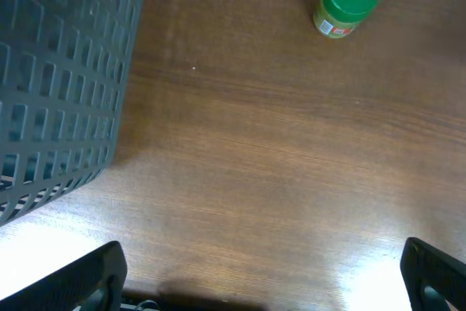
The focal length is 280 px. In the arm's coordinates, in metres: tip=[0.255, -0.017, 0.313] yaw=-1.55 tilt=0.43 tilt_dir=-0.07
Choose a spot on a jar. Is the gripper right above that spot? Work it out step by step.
Jar: pixel (342, 16)
Spot straight below the gripper: (256, 173)
Offset right in the image ≈ 0.105 m
Offset up in the image ≈ 0.202 m
Image right, in the arm's axes = (cos(yaw), sin(yaw)) = (cos(-1.55), sin(-1.55)) = (0.021, -1.000)
Image up, in the arm's axes = (-sin(yaw), cos(yaw)) = (1.000, 0.021)
Move = offset right × image right + offset up × image up = 0.105 × (0.021, -1.000) + 0.202 × (1.000, 0.021) = (0.204, -0.101) m
Goal = tip + move = (0.255, -0.017) + (0.204, -0.101) = (0.459, -0.118) m
Length of the move = √(0.204² + (-0.101)²) = 0.228 m
Lined up (within 0.02 m)? 0.228 ≥ 0.02, so no
